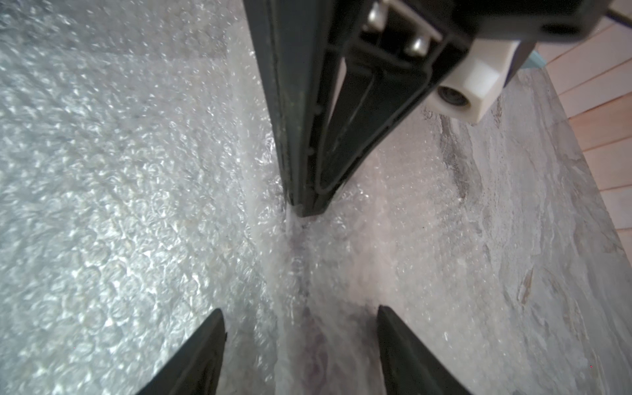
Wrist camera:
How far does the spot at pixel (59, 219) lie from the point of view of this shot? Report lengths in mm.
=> Estimated at 115 mm.
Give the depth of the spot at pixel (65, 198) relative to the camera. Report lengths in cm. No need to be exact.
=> It's about 12 cm away.
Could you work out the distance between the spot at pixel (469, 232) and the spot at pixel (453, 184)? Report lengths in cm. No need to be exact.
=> Just about 5 cm.
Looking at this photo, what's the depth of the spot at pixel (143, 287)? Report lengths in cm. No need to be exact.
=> Its depth is about 12 cm.
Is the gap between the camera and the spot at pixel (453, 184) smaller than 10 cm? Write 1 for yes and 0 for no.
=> 0
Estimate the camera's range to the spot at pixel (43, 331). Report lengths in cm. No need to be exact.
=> About 10 cm from the camera.
